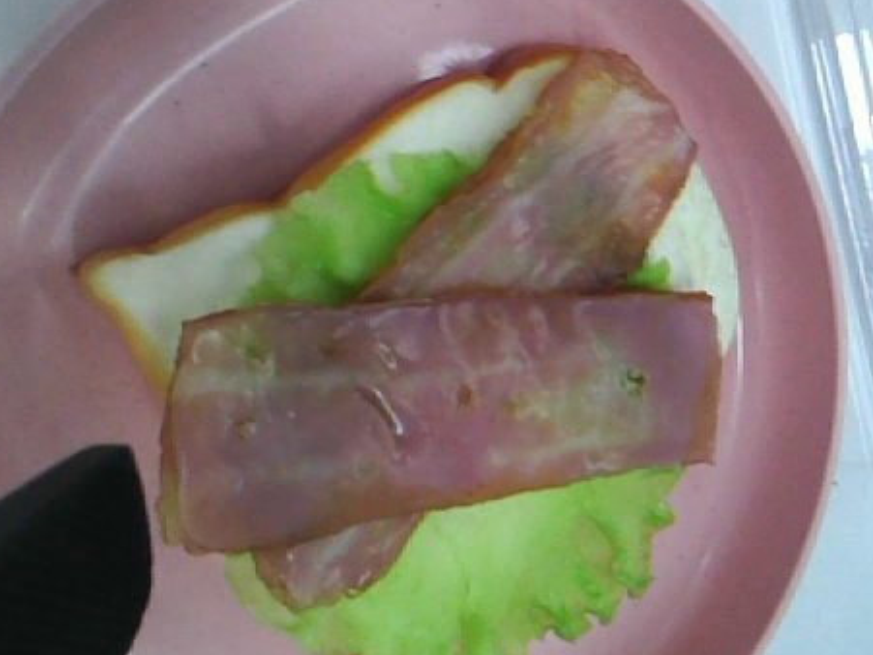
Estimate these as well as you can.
TCP centering move for the lettuce at column 498, row 574	0.01 m to the left / 0.07 m down.
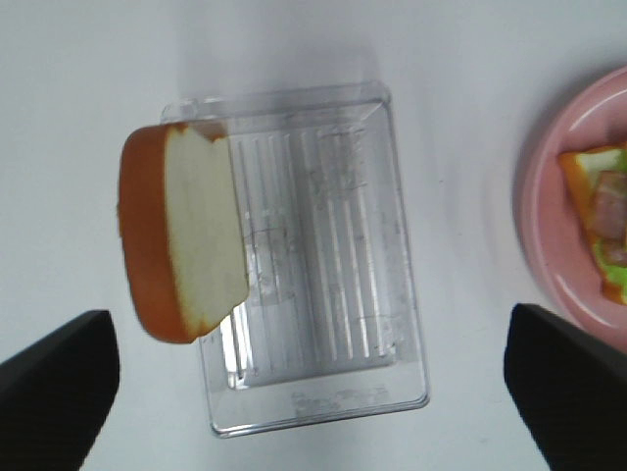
TCP centering move for the plate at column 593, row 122	0.20 m to the right / 0.01 m up.
